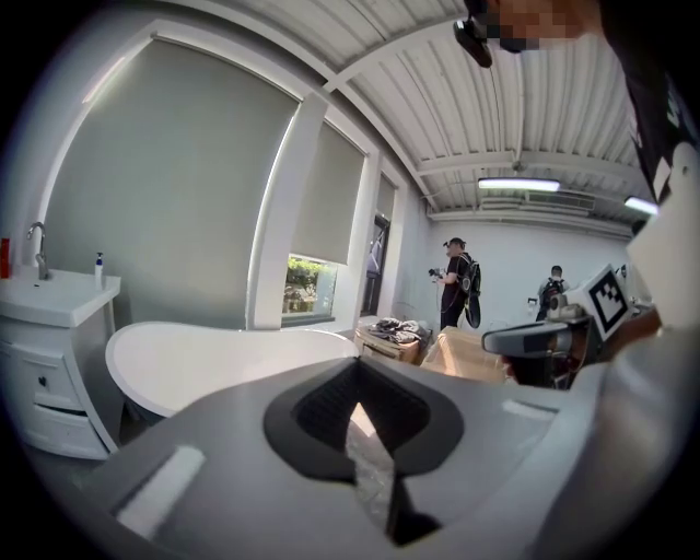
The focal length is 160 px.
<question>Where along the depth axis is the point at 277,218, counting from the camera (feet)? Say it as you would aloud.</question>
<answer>Three feet.</answer>
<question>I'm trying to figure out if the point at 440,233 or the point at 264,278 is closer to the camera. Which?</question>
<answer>The point at 264,278.</answer>
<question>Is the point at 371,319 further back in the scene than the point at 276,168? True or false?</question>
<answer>True.</answer>
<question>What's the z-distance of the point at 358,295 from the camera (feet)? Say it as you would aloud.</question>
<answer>Six feet.</answer>
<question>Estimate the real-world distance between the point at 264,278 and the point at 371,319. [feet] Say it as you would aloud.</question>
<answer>Five feet.</answer>
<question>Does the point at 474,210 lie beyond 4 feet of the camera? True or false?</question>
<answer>True.</answer>
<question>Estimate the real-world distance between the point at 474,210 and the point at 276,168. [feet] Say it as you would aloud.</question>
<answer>Eleven feet.</answer>
